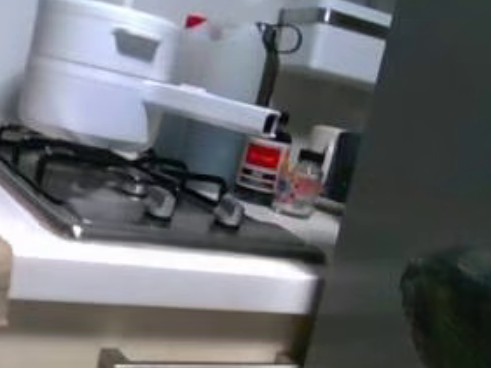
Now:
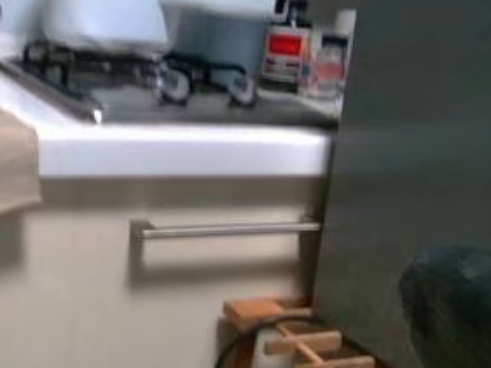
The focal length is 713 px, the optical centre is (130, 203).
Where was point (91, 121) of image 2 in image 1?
[69, 236]
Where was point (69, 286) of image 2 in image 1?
out of view
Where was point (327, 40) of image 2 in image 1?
[304, 156]
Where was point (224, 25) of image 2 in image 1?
[204, 130]
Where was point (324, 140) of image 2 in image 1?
[311, 276]
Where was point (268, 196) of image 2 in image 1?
[247, 330]
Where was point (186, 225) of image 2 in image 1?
[158, 357]
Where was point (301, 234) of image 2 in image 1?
out of view
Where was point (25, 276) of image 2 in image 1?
out of view
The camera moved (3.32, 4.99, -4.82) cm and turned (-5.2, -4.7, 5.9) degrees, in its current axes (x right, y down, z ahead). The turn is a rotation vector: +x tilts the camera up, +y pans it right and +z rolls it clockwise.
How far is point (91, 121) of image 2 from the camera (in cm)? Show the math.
In image 1: (69, 236)
Lens distortion: small
With the camera's turn undone = (69, 236) rotated by (5.2, 4.7, -5.9) degrees = (128, 174)
Disparity in y = 174 - 121 = 53 px
Pixels from centre = 174 - 203 = -29 px
Depth = (focal length × move down - pixels from centre × move ahead) / disparity = (713 × 4.99 - (-29) × (-4.82)) / 53 = (3557.87 - 139.78) / 53 = 3418.09 / 53 = 64.5 cm
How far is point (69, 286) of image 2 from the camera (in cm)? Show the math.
In image 1: out of view, so can't triangulate
Depth by eye ≈ 63.4 cm
